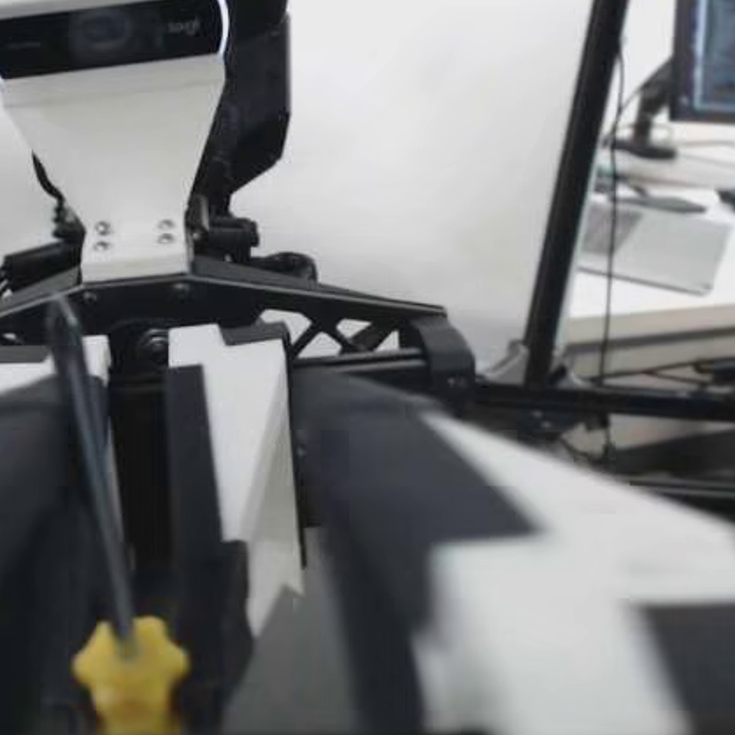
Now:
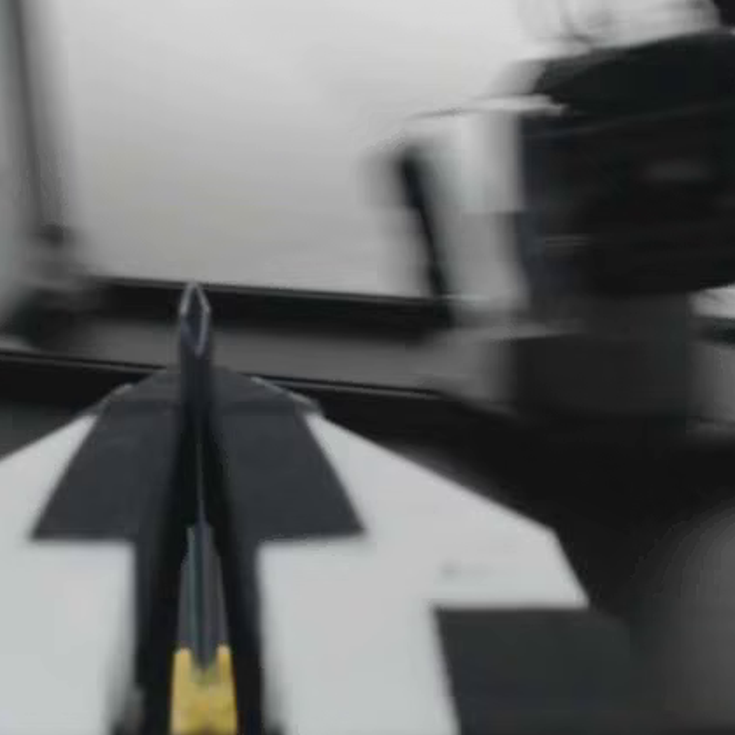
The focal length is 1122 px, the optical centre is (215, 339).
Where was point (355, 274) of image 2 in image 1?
out of view
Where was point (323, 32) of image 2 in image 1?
out of view
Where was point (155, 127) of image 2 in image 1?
out of view
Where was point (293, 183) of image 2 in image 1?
out of view
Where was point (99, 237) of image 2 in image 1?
out of view
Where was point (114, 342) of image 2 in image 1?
out of view
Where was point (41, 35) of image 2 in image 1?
out of view
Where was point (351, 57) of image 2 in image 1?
out of view
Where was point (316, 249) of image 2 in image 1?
out of view
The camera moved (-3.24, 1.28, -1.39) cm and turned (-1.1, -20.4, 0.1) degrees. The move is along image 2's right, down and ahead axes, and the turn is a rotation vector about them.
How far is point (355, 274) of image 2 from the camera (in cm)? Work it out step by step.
Same point in image 1: out of view, so can't triangulate
Depth by eye ≈ 90.2 cm
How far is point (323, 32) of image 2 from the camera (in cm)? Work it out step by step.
Same point in image 1: out of view, so can't triangulate
Depth by eye ≈ 82.9 cm
